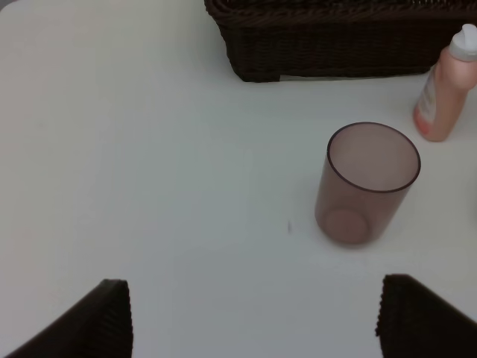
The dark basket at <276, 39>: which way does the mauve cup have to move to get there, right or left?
Left
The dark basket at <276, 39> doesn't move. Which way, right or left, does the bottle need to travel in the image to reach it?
Left
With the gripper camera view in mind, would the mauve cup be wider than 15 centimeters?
No
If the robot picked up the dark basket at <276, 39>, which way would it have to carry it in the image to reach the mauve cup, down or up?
Down
